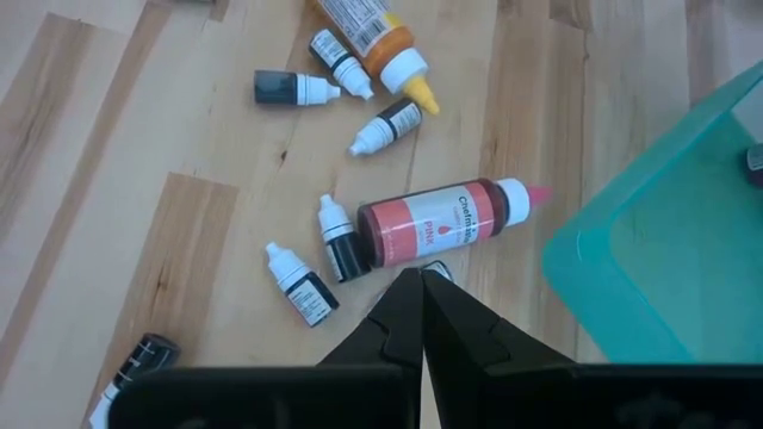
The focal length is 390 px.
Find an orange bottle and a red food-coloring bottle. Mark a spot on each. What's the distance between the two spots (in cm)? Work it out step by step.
Orange bottle: pixel (377, 35), depth ≈ 22.3 cm
Red food-coloring bottle: pixel (425, 222), depth ≈ 20.0 cm
Difference in the image plane ≈ 11.1 cm
Depth difference = 22.3 − 20.0 = 2.3 cm
Straight-line distance = √(difference in the image plane² + depth difference²) = √(11.1² + 2.3²) = 11.3 cm
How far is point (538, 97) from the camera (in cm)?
27.8
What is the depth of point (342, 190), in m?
0.229
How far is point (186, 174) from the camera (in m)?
0.211
